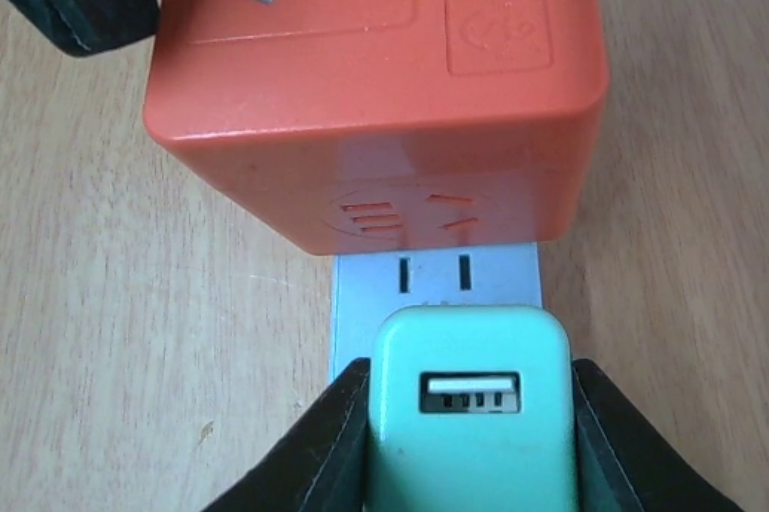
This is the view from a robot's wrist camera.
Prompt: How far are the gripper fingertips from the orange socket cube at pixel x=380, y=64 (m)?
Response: The orange socket cube at pixel x=380, y=64 lies roughly 0.055 metres from the fingertips.

